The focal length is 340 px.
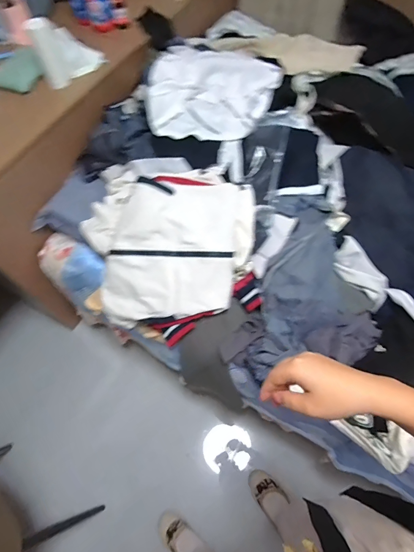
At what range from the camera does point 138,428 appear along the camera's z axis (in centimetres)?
171.2

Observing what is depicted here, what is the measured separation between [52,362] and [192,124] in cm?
125.5

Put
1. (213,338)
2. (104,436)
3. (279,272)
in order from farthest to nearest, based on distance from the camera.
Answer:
(104,436) → (213,338) → (279,272)

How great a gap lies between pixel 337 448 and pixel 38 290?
103.6cm

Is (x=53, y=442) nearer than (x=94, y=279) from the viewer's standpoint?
No

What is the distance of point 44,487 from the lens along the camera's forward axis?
1.35 metres

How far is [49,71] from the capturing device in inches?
38.36

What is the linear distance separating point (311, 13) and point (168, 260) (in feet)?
4.30

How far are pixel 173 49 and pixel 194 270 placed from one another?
2.511 feet

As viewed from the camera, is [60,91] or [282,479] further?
[282,479]

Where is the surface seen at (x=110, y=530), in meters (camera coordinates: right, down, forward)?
(-0.406, 1.070, 1.419)

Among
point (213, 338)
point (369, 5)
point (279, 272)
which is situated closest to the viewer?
point (279, 272)

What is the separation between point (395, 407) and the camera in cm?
32.9

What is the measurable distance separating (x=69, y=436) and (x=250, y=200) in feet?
4.42

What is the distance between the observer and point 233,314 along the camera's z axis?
0.87 meters

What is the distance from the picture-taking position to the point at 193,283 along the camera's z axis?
0.84 metres

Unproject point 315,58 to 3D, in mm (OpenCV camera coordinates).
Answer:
(349, -700, 1083)

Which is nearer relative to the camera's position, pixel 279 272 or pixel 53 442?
pixel 279 272

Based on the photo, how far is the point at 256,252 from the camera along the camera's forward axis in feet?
2.77

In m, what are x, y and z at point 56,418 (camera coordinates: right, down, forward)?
(-0.673, 0.640, 1.512)

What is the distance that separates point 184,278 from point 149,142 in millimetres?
401

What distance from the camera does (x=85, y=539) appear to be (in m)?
1.34

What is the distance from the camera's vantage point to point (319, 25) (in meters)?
1.43
